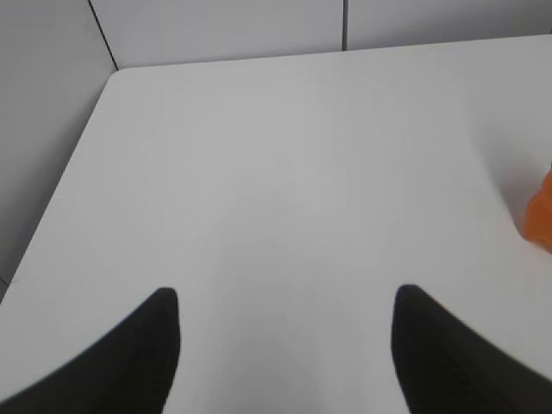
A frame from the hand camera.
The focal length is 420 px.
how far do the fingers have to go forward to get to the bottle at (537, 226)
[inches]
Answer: 10.5 in
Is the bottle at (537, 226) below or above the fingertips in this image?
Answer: above
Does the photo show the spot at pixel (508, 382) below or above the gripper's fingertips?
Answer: below
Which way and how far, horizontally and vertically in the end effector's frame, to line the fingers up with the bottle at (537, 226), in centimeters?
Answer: 24.1 cm to the right / 9.8 cm down
